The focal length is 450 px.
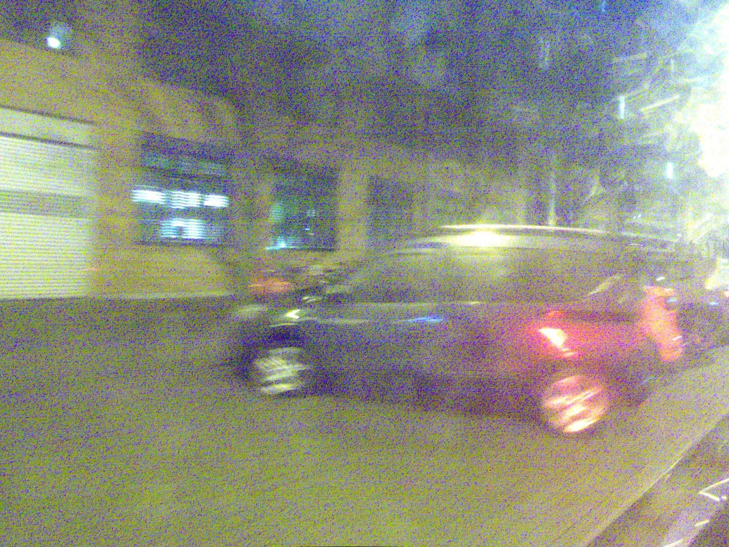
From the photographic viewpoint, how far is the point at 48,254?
9358 millimetres

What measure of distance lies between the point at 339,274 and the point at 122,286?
7.70 metres

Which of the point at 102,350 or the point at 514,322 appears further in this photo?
the point at 102,350

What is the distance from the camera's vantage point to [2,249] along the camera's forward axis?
29.0 ft

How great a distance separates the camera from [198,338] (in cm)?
678

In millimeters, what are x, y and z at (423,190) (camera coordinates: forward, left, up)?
(17026, -2224, 3012)

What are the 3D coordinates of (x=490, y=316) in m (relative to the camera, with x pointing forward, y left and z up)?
(4.20, -1.16, -0.38)

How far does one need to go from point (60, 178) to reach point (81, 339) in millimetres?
4912

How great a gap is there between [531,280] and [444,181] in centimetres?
1421

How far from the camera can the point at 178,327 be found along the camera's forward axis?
24.4 feet

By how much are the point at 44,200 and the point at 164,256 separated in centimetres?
265

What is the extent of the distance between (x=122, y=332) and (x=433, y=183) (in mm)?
13087

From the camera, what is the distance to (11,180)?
8890mm

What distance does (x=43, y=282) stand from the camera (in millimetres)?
9355

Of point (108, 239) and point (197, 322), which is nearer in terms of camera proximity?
point (197, 322)

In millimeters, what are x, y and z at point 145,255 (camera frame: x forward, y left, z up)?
(10505, 5153, 419)

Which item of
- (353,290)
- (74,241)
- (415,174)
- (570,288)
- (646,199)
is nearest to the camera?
(570,288)

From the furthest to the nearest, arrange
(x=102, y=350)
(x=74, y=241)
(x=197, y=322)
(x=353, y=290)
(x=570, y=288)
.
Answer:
1. (x=74, y=241)
2. (x=197, y=322)
3. (x=102, y=350)
4. (x=353, y=290)
5. (x=570, y=288)

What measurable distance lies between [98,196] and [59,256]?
1.48 metres

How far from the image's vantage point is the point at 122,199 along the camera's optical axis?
10134mm

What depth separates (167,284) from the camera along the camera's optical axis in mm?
10872

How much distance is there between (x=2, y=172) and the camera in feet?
28.9

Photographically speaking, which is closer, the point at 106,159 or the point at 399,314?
the point at 399,314
